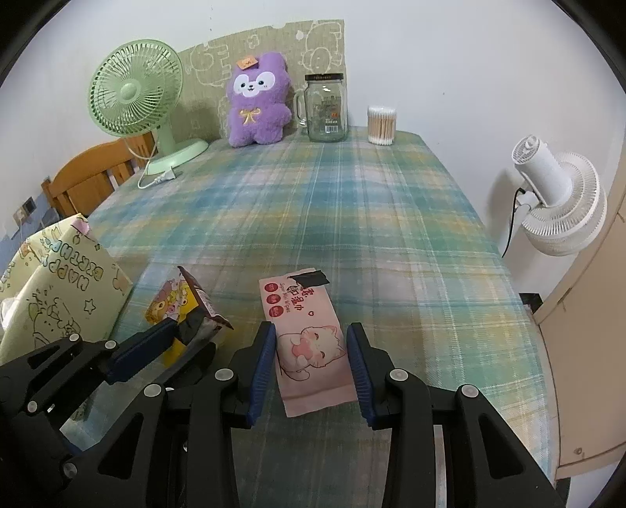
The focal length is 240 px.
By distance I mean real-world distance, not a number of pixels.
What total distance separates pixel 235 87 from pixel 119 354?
0.516m

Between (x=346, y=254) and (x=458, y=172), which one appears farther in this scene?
(x=458, y=172)

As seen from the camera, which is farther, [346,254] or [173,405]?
[346,254]

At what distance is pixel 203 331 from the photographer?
12.4 centimetres

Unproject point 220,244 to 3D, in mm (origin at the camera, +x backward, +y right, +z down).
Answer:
(-232, -92, -25)

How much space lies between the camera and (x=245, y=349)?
3.75 inches

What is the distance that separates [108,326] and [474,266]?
0.343 meters

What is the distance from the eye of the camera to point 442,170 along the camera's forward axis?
0.322 m

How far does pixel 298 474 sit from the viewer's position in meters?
0.097

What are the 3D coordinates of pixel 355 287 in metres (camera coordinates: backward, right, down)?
(-0.183, 0.033, 0.015)

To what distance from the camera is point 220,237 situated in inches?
9.45

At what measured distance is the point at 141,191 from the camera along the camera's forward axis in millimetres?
376

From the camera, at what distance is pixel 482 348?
13.4 cm

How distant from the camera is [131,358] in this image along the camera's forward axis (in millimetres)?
94

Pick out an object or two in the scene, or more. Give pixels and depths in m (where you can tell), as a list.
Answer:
- crumpled tissue pack [180, 301]: 0.142 m
- bag [67, 281]

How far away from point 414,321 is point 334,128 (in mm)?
386

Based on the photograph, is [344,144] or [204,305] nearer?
[204,305]

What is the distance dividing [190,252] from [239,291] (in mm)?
85
